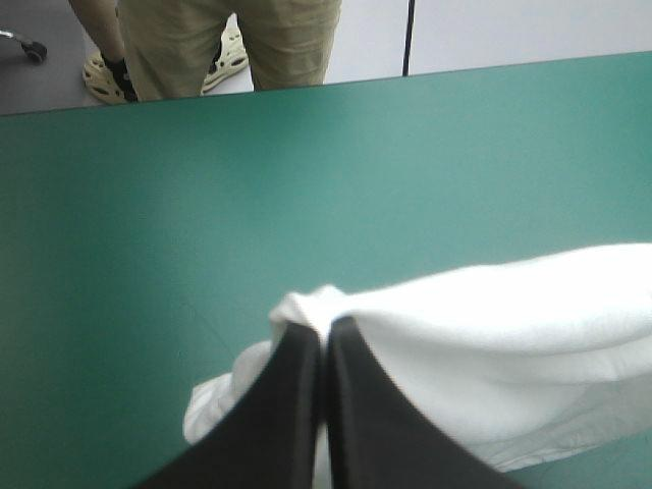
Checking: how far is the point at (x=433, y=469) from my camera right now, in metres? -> 0.06 metres from the camera.
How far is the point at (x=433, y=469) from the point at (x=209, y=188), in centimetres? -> Roughly 50 centimetres in a straight line.
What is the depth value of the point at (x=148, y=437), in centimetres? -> Close to 42 centimetres.
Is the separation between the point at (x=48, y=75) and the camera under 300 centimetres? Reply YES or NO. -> YES
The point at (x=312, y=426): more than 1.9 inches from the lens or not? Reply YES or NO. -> YES
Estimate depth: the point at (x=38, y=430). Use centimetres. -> The depth is 41 centimetres.
